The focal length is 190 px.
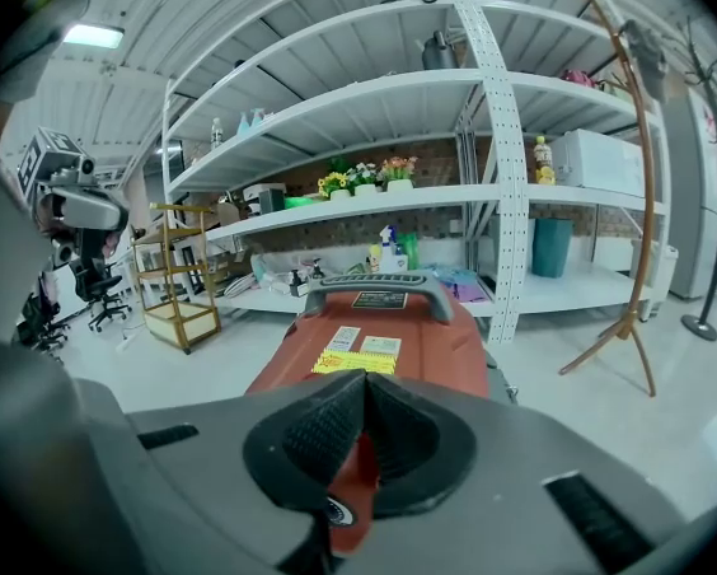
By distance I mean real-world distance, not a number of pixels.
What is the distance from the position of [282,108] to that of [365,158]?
730 millimetres

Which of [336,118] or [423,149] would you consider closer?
[336,118]

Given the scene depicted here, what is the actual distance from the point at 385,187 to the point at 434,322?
0.949 m

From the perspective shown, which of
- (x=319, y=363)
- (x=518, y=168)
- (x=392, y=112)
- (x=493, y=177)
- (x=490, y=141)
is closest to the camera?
(x=319, y=363)

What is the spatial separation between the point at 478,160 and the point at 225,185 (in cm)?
191.7

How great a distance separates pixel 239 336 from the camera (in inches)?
40.18

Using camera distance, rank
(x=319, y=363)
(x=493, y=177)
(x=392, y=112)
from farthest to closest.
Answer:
1. (x=392, y=112)
2. (x=493, y=177)
3. (x=319, y=363)

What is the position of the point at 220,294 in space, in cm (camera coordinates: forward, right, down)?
(113.0, -91.1, 5.3)

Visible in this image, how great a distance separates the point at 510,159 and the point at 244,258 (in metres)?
1.712

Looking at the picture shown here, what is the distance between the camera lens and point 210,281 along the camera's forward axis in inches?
40.33

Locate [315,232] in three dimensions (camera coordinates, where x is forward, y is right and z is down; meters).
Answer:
(1.453, -0.336, -0.430)

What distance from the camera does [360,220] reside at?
1.320m

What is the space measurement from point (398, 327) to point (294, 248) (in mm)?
1547

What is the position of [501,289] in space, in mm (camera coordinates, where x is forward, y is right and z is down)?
(594, 518, 11)

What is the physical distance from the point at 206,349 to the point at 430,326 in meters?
1.228

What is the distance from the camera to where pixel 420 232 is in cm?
121.4

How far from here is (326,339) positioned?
0.571 feet

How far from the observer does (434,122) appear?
755 millimetres

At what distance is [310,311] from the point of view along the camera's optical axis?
20.5 centimetres

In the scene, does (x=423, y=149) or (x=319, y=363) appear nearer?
(x=319, y=363)

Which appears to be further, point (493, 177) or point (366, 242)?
point (366, 242)

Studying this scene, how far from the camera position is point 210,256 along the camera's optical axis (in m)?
1.257

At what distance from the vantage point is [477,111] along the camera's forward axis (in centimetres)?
59.6
